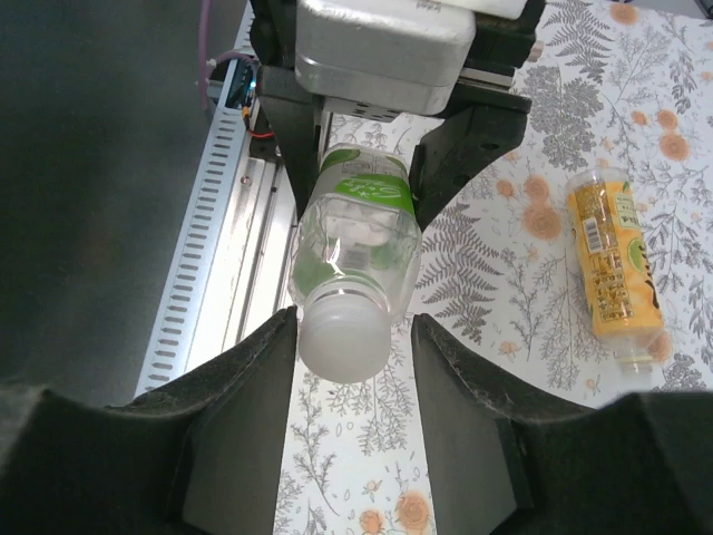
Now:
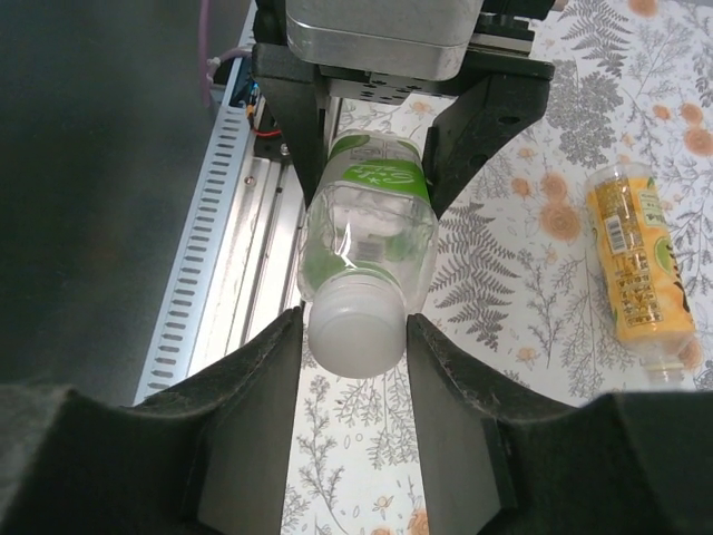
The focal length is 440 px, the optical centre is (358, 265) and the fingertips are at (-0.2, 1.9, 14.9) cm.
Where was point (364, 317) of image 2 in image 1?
[351, 324]
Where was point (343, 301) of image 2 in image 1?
[331, 309]
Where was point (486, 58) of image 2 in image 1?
[470, 90]
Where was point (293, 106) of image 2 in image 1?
[292, 123]
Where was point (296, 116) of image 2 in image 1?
[294, 131]
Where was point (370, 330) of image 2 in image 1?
[357, 336]
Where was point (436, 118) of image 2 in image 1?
[423, 137]
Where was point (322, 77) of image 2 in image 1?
[319, 96]
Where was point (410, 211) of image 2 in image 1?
[396, 224]
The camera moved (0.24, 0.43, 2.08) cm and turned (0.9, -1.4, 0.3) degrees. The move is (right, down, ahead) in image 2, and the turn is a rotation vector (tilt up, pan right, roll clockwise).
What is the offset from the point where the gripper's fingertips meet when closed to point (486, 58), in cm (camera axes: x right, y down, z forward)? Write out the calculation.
Match in image 1: (470, 90)
Lens distortion: small
With the camera's turn undone = (470, 90) rotated by (-0.9, 1.4, -0.3) degrees = (480, 96)
Disparity in y = 96 - 58 = 38 px
Pixels from centre = 96 - 265 = -169 px
Depth = (focal length * move down - pixels from centre * move ahead) / disparity = (440 * 0.43 - (-169) * 2.08) / 38 = (189.2 - (-351.52)) / 38 = 540.72 / 38 = 14.2 cm
Right of the camera = (x - centre x) * depth / focal length = (486 - 358) * 14.2 / 440 = 4.1 cm
Down from the camera = (y - centre y) * depth / focal length = (58 - 265) * 14.2 / 440 = -6.7 cm
From the fingertips = (right, down, depth) - fingertips = (4.1, -6.7, 14.2) - (-0.2, 1.9, 14.9) = (4.3, -8.6, -0.7) cm
Between the fingers? no
